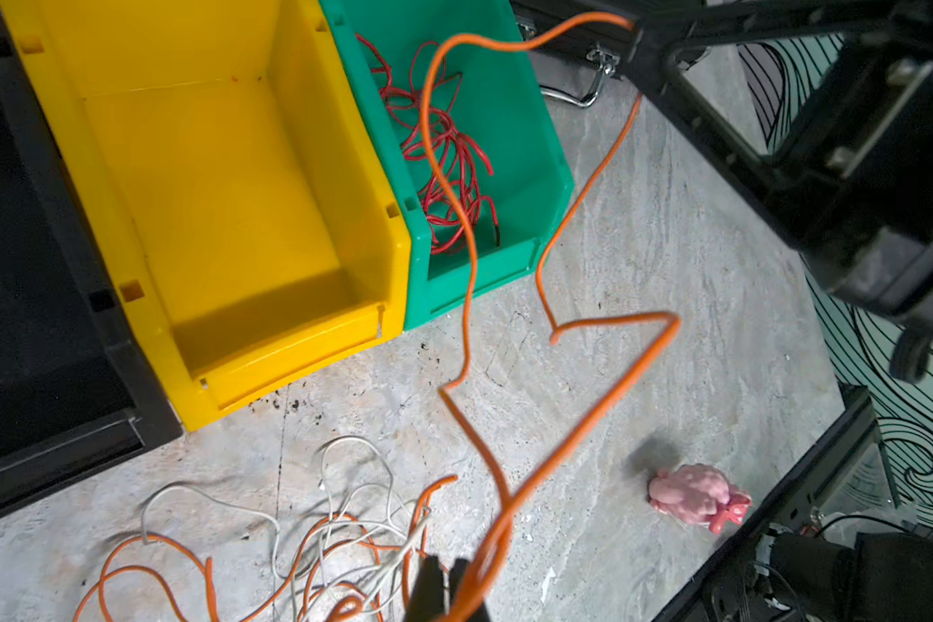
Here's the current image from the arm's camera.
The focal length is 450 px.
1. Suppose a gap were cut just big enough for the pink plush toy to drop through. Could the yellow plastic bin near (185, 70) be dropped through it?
no
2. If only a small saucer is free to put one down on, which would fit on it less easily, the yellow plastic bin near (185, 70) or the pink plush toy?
the yellow plastic bin
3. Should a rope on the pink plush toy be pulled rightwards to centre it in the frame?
no
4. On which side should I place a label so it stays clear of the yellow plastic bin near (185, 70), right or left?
right
